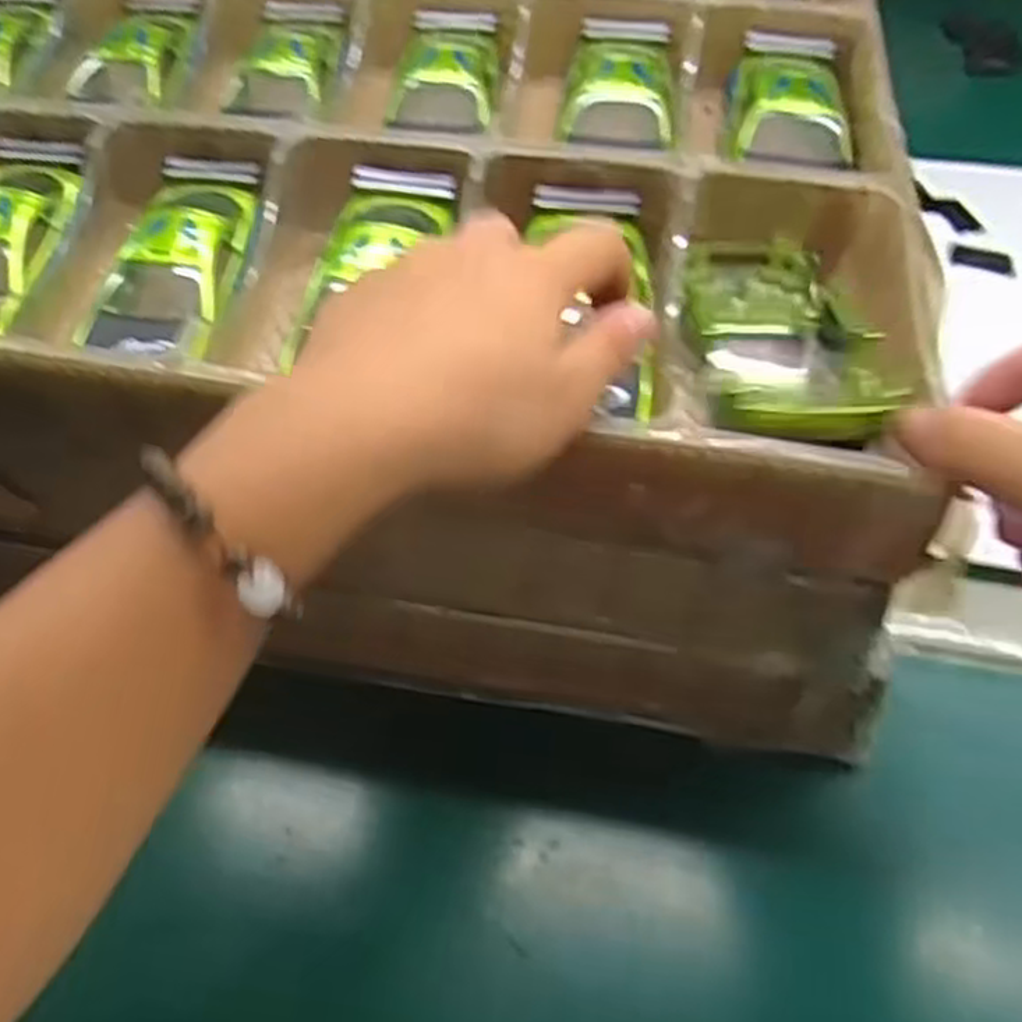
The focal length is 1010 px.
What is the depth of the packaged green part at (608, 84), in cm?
47.9
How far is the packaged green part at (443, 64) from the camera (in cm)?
48.7
